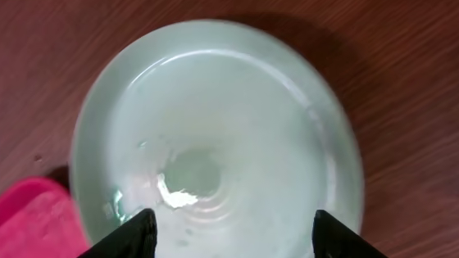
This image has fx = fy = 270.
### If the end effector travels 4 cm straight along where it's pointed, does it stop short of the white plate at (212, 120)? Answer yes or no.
yes

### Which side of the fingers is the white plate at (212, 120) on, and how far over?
1.5 cm left

